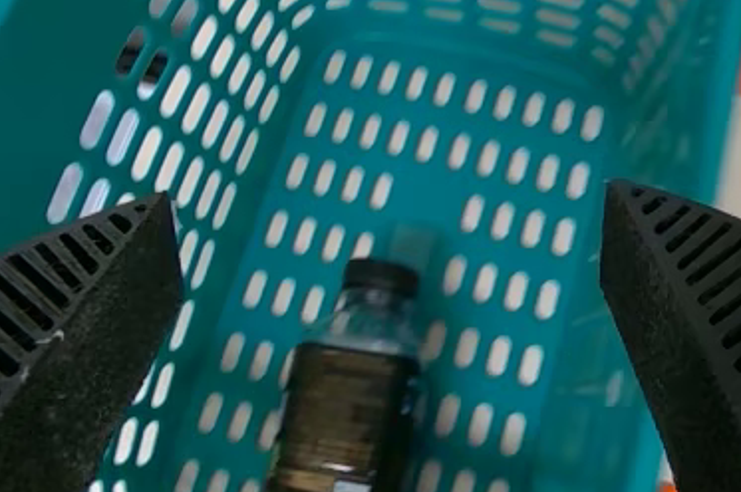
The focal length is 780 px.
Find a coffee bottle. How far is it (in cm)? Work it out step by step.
Pixel: (334, 475)
Endpoints: (283, 426), (407, 451)
Size in the image = sqrt((407 - 283)^2 + (451 - 426)^2) = 126 px
True size: about 6.0 cm
Distance = focal length * true size / size in the image = 780 * 6.0 / 126 = 37.1 cm
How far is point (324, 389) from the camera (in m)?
0.367
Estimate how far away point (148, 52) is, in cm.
35.4
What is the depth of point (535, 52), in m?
0.469
